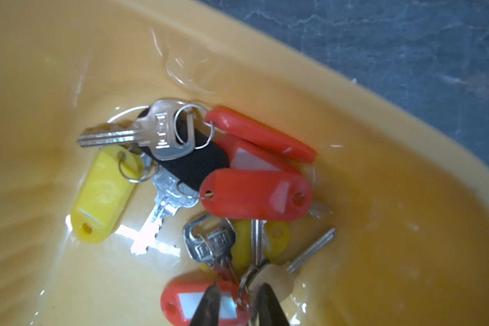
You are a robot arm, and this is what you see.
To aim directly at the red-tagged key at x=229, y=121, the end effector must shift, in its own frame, up.
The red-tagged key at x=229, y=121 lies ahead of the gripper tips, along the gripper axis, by 2.7 centimetres.
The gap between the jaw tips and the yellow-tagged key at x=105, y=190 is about 7.4 centimetres.
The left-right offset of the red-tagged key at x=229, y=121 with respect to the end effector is 0.5 centimetres left.
